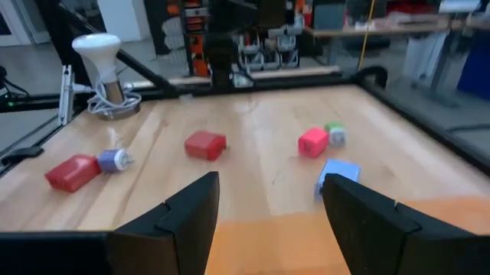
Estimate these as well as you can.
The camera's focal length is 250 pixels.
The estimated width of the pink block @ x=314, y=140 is 2.1 inches.
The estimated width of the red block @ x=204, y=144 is 2.5 inches.
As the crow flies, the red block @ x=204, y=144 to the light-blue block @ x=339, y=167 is 8.0 inches.
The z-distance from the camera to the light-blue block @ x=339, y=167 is 12.8 inches.
